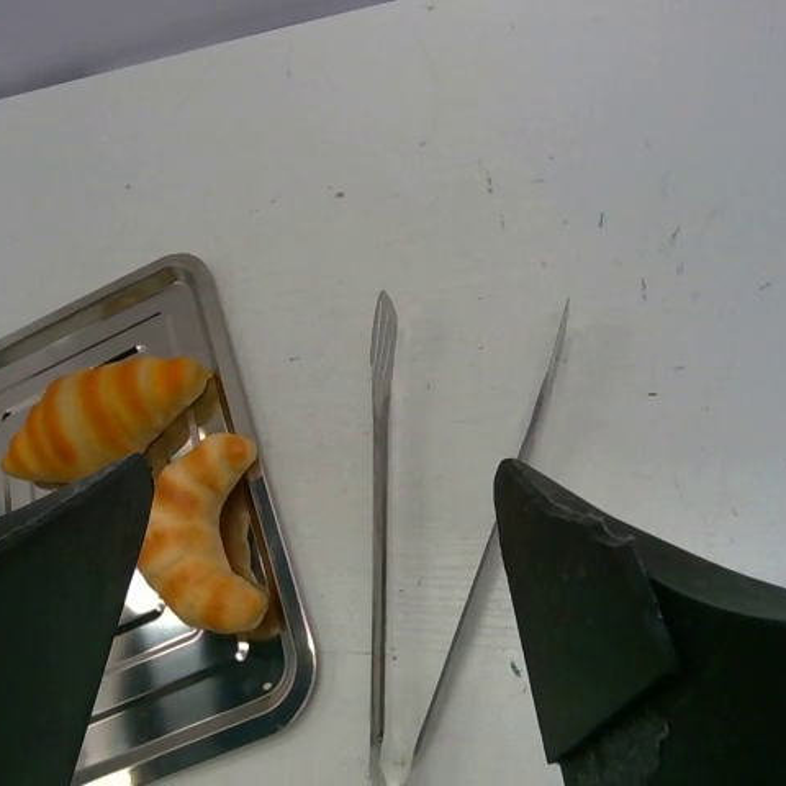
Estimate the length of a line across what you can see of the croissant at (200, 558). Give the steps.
Actual span ≈ 10.4 cm
Edges: (192, 449), (206, 628)
Span in the image = √((206 - 192)² + (628 - 449)²) = 180 px
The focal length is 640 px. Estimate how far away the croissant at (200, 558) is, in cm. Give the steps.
Distance = focal length · actual span / span in the image = 640 · 10.4 / 180 = 37.0 cm
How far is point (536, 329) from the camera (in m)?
0.393
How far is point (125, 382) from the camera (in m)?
0.419
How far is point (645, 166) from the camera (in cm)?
42.1
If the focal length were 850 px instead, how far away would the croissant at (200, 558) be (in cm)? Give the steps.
Distance = focal length · actual span / span in the image = 850 · 10.4 / 180 = 49.1 cm
